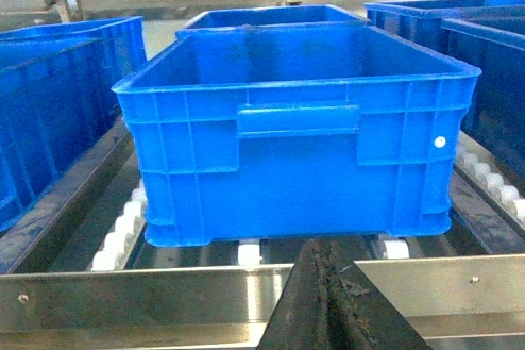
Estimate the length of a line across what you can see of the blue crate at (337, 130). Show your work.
Actual span ≈ 29.2 cm
Edges: (135, 140), (458, 125)
Apparent span = √((458 - 135)² + (140 - 125)²) = 323 px
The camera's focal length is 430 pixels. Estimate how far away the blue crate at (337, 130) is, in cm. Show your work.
Depth = focal length × actual span / apparent span = 430 × 29.2 / 323 = 38.9 cm
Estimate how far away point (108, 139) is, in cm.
70.4
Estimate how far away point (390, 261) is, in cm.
37.0
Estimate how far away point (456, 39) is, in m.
0.72
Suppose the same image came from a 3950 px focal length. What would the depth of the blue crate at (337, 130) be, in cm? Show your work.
Depth = focal length × actual span / apparent span = 3950 × 29.2 / 323 = 357.1 cm
